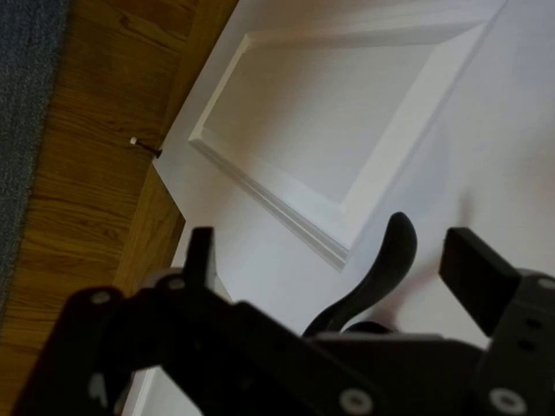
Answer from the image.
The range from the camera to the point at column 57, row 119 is 98 cm.
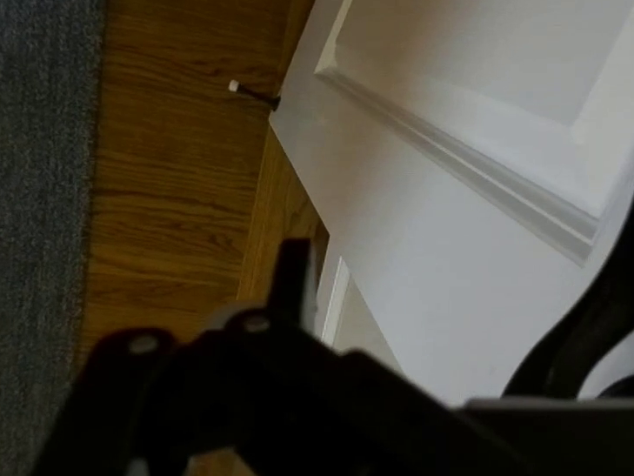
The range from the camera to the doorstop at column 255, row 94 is 103 cm.
